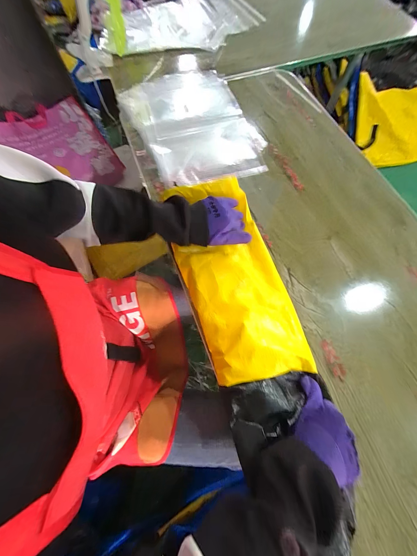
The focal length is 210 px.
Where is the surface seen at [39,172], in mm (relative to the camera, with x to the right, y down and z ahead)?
(-230, -144, 285)

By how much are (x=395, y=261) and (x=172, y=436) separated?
59.8 centimetres

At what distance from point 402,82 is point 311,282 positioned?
6.254 feet

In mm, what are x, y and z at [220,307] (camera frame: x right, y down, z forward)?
(21, 52, 364)

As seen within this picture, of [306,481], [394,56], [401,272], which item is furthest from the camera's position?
[394,56]

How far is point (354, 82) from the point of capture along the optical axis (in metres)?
1.095

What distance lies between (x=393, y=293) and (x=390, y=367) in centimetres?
15.2

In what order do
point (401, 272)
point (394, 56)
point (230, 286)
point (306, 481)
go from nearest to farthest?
1. point (306, 481)
2. point (230, 286)
3. point (401, 272)
4. point (394, 56)

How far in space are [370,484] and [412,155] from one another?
1.623 meters

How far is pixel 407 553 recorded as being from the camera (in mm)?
303

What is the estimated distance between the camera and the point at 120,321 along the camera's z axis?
46.1 centimetres

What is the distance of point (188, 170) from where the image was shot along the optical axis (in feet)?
1.737

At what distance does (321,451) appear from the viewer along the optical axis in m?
0.278

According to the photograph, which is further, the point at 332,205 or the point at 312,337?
the point at 332,205

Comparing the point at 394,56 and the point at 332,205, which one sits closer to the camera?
the point at 332,205

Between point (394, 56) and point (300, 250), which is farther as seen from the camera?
point (394, 56)

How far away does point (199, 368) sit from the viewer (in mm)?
796

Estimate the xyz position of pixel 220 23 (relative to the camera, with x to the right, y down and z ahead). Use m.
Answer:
(0.045, -0.949, 0.780)

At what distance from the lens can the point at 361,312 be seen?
42.2cm

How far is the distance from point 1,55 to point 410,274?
1185 millimetres

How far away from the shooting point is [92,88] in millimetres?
721

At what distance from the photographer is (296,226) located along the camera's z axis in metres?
0.506

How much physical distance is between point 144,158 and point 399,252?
2.199 feet
